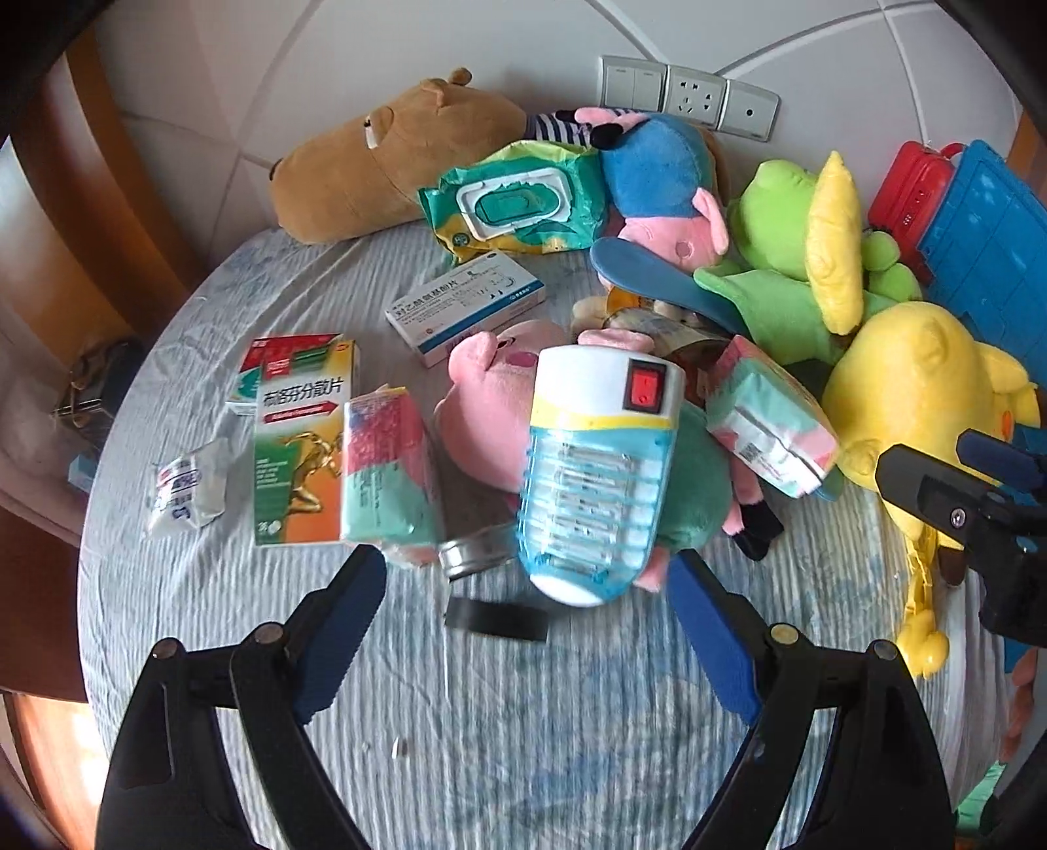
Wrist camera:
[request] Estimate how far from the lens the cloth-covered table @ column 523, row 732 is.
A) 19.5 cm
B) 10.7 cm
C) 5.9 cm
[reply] A
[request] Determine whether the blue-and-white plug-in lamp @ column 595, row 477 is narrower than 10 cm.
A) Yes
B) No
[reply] A
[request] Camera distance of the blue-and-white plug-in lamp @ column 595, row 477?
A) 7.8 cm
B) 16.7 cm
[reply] B
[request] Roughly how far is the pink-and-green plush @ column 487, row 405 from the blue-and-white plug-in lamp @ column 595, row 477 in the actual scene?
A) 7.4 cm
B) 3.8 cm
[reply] A
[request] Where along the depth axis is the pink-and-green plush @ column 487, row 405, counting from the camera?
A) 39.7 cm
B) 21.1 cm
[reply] B
